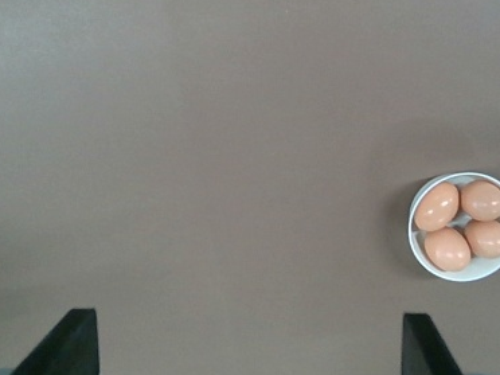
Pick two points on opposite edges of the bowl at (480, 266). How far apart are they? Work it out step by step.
True size ≈ 11.6 cm
Edge pixels: (465, 172), (465, 281)
Apparent size = 281 − 172 = 109 px
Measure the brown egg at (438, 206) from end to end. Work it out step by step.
True size ≈ 5.4 cm
Edge pixels: (427, 230), (449, 184)
Apparent size = √((449 − 427)² + (230 − 184)²) = 51 px
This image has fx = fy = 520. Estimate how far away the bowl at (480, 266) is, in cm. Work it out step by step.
Depth = focal length × true size ÷ apparent size = 520 × 11.6 ÷ 109 = 55.3 cm
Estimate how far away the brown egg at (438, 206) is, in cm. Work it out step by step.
Depth = focal length × true size ÷ apparent size = 520 × 5.4 ÷ 51 = 55.1 cm
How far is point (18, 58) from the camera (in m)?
0.556
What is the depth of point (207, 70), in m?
0.559
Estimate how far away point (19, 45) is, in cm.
55.3
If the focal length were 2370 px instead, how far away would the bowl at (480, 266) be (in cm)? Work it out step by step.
Depth = focal length × true size ÷ apparent size = 2370 × 11.6 ÷ 109 = 252.2 cm
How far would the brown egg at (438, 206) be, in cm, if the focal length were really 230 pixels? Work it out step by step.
Depth = focal length × true size ÷ apparent size = 230 × 5.4 ÷ 51 = 24.4 cm
